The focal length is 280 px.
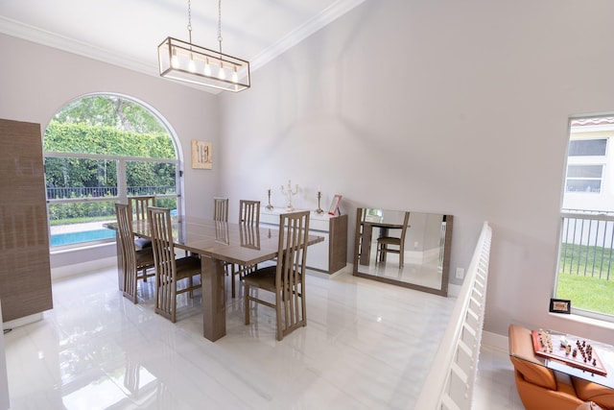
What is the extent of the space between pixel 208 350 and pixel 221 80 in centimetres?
240

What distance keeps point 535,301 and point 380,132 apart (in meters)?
2.42

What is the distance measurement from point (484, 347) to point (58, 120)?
19.1 ft

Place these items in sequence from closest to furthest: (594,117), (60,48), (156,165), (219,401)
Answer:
(219,401)
(594,117)
(60,48)
(156,165)

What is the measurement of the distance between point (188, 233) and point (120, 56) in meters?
3.09

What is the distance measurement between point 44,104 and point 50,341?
2.89 metres

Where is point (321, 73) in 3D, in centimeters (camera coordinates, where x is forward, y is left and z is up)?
(407, -22, 190)

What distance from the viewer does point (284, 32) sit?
13.6 feet

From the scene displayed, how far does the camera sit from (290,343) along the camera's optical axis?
2.35 metres

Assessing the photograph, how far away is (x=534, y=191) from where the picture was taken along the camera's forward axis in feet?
8.74

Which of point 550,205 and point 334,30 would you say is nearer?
point 550,205

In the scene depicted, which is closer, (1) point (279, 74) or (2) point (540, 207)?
(2) point (540, 207)

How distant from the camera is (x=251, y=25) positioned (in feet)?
12.8

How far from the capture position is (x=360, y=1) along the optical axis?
3635 millimetres

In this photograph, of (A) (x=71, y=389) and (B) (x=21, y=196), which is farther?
(B) (x=21, y=196)

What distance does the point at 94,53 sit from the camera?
3.87 meters

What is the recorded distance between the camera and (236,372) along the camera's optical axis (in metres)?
2.01

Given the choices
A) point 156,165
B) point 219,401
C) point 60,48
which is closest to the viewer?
point 219,401

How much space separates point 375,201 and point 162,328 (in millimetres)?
2787

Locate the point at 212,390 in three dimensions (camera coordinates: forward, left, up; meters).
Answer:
(1.84, 0.62, -1.21)

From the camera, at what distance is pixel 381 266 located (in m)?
3.75

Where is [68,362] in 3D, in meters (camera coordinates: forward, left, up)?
(2.10, 1.78, -1.17)

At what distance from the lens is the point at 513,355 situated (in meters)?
2.17
